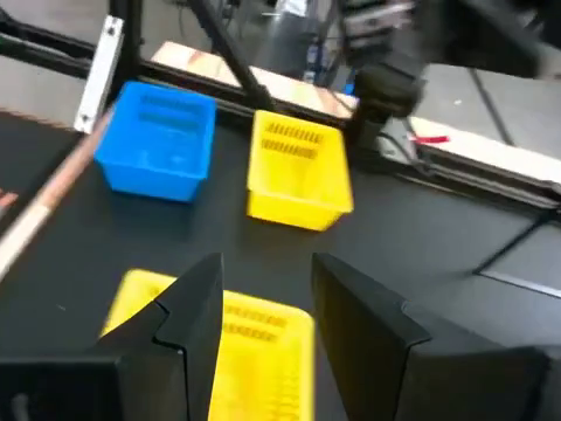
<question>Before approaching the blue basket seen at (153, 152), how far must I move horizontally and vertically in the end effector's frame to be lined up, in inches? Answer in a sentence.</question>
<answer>It's 4.8 inches left and 1.9 inches down in the gripper's frame.</answer>
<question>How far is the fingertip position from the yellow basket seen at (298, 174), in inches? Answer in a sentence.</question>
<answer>The distance separating the yellow basket seen at (298, 174) from the fingertips is 16.5 inches.</answer>
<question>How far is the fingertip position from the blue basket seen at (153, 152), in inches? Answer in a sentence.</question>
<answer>The distance separating the blue basket seen at (153, 152) from the fingertips is 15.8 inches.</answer>
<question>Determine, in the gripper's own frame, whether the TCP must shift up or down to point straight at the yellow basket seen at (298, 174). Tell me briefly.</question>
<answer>It's down.</answer>
